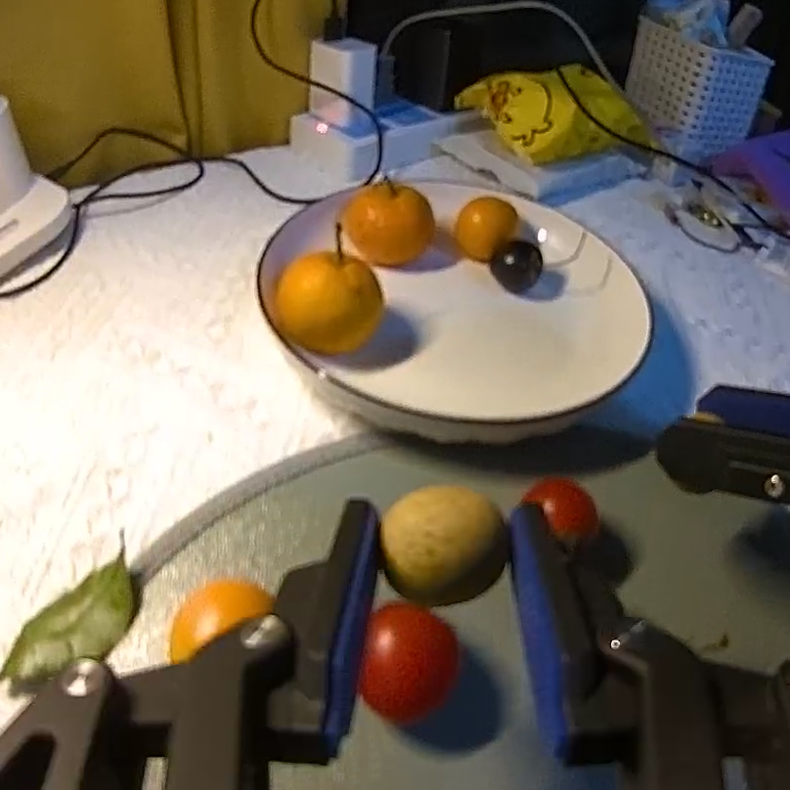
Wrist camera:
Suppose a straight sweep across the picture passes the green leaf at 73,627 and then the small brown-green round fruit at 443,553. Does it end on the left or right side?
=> right
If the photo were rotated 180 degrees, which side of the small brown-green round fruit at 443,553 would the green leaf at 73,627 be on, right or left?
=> right
